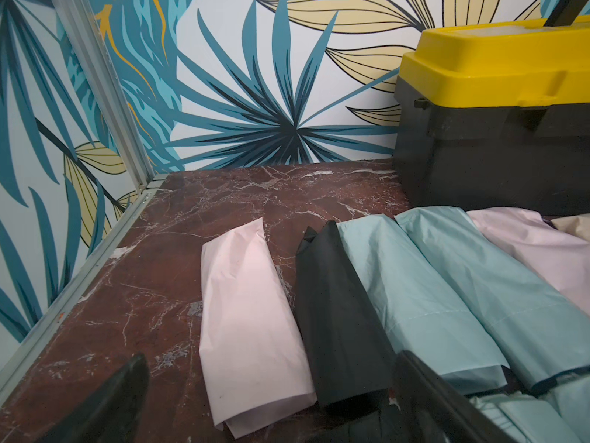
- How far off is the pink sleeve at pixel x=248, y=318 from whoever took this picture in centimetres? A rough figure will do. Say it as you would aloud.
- twenty-one centimetres
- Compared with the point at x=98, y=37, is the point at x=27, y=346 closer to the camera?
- yep
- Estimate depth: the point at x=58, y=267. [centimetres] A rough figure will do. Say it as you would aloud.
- thirty-one centimetres
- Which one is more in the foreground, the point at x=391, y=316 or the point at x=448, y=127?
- the point at x=391, y=316
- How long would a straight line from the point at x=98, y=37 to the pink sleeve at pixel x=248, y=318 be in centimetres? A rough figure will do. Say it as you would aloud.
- forty-seven centimetres
